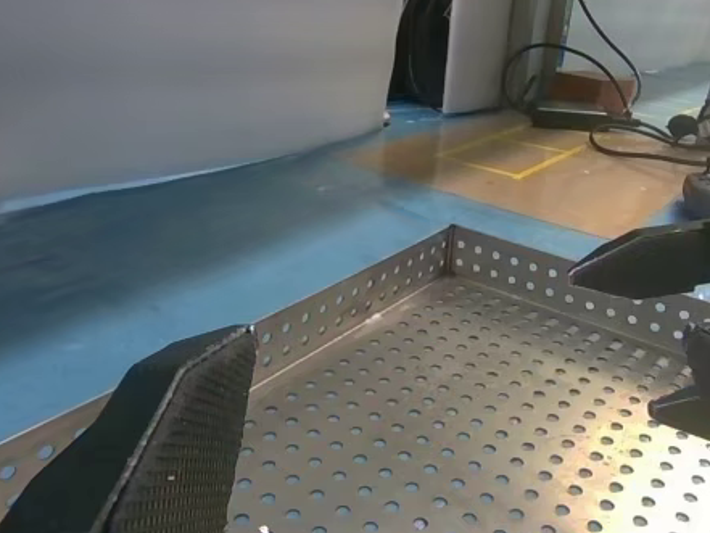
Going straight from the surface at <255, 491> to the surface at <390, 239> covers 0.283 metres.
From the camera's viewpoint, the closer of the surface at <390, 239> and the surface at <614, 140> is the surface at <390, 239>.
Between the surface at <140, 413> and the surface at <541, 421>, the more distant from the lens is the surface at <541, 421>.
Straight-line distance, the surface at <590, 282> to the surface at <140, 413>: 0.194 metres.
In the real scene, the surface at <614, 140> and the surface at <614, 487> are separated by 0.698 metres, point to point.
